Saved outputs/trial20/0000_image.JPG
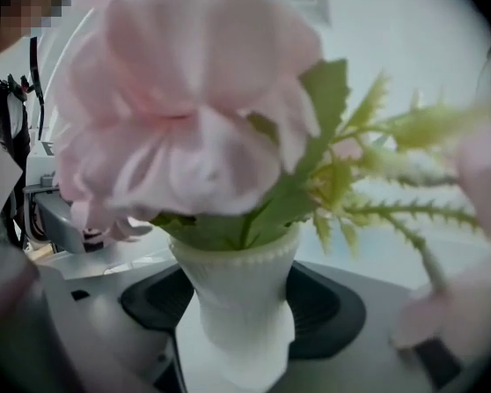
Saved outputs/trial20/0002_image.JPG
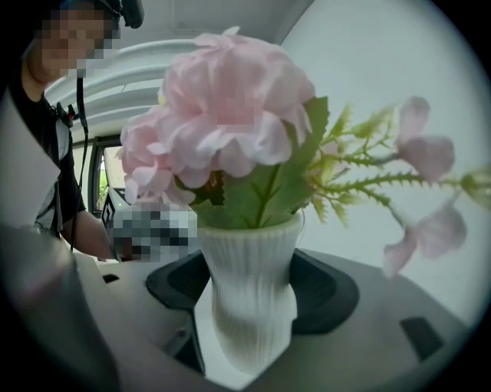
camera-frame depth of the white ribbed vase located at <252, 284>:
6.4 cm
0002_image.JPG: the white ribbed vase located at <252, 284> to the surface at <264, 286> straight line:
0.8 cm
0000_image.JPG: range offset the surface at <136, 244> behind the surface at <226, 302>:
38.6 cm
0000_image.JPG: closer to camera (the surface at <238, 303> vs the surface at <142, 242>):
the surface at <238, 303>
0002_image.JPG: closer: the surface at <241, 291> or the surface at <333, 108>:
the surface at <241, 291>
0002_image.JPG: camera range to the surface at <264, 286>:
6.5 cm
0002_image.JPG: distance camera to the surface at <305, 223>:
51.5 cm
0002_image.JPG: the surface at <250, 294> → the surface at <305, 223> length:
53.2 cm
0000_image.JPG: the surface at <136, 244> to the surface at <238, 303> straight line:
62.3 cm
